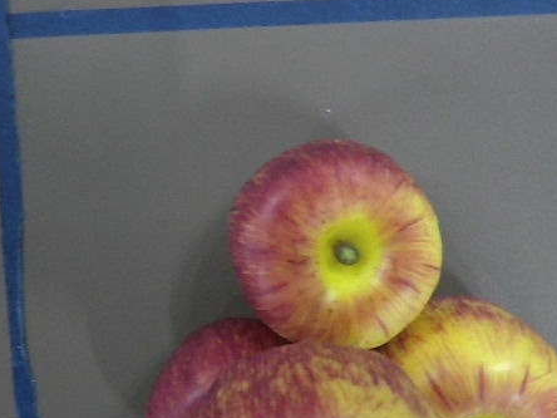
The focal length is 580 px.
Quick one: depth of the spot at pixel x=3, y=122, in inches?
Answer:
Roughly 8.8 inches
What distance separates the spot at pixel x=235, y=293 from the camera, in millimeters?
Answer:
Roughly 233 millimeters
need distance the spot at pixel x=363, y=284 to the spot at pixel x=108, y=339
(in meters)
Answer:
Roughly 0.114 meters
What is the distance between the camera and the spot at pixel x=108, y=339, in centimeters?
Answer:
Roughly 23.3 centimeters
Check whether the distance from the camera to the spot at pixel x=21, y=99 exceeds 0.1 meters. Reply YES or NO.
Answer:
YES
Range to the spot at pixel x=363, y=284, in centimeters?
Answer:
Roughly 17.3 centimeters
